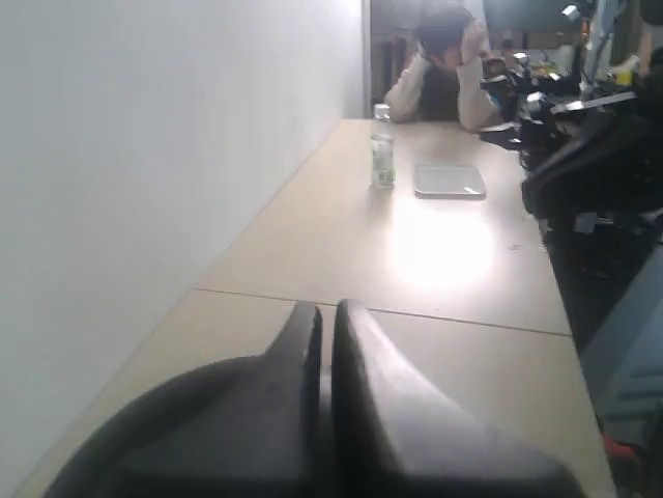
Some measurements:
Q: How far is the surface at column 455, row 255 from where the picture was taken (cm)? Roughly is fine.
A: 108 centimeters
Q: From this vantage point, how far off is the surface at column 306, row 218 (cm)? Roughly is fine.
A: 130 centimeters
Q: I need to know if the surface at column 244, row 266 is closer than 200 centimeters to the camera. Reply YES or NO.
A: YES
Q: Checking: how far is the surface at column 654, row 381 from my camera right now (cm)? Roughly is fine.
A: 127 centimeters
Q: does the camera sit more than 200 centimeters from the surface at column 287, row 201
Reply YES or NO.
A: NO
